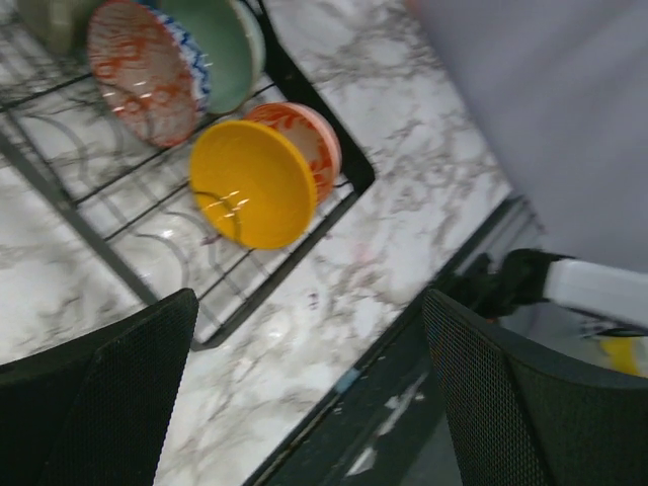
Euclidean distance to the gripper's fingertips: which is larger, that of the yellow bowl seen at <253, 182> or that of the rack seen at <117, 187>? Name the object.
A: the rack
B: the yellow bowl

A

Is the orange-patterned bowl seen at <285, 116> or the mint green bowl seen at <213, 20> located closer to the gripper's fingertips?
A: the mint green bowl
B: the orange-patterned bowl

B

